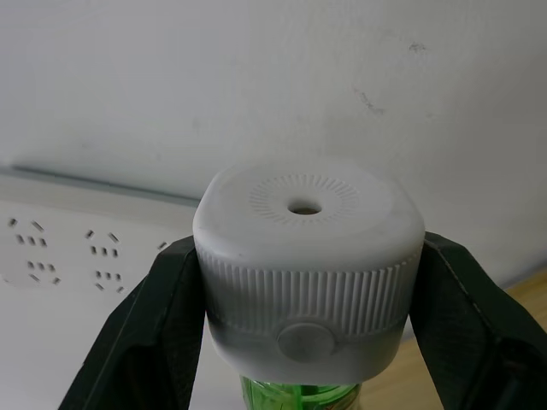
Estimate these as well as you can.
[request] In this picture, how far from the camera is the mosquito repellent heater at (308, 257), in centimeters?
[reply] 6.7 centimeters
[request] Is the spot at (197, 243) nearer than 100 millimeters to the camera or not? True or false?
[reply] true
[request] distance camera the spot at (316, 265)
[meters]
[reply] 0.066 meters
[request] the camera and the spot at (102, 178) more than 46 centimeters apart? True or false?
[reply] false
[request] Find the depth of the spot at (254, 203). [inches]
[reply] 3.3 inches
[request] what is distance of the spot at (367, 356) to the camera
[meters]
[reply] 0.078 meters
